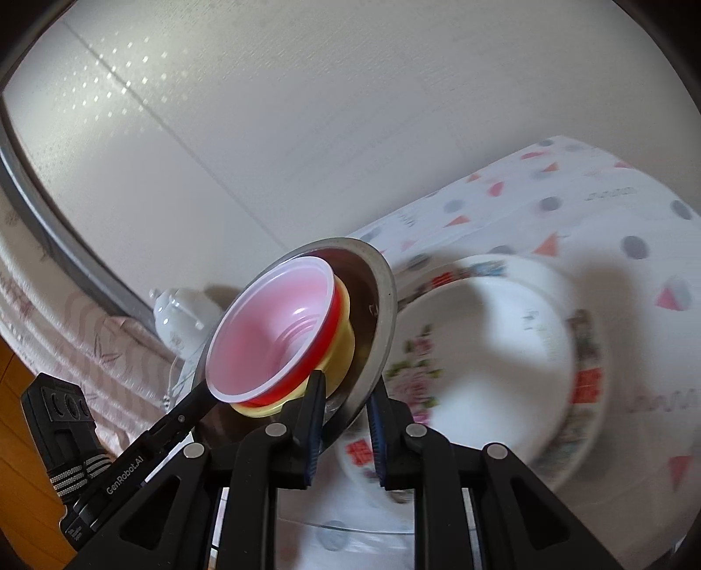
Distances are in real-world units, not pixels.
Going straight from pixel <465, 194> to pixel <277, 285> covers 296 millimetres.
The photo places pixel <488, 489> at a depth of 52 millimetres.
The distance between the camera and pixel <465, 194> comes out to 331 millimetres.
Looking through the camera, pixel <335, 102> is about 334 millimetres away.
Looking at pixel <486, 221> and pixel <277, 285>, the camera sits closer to pixel <277, 285>.
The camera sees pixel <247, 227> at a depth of 490 millimetres.
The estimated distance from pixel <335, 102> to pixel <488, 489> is 464 millimetres.
